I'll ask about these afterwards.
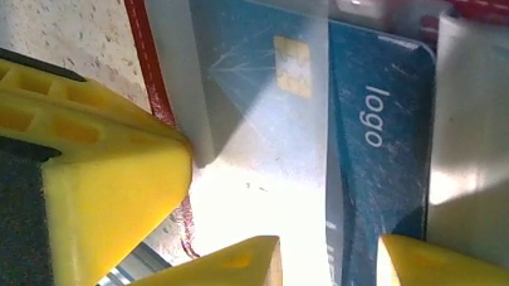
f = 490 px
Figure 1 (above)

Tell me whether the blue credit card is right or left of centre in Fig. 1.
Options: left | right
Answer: right
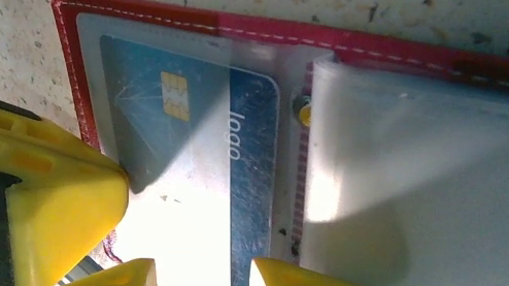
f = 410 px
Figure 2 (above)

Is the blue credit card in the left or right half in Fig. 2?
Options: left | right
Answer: left
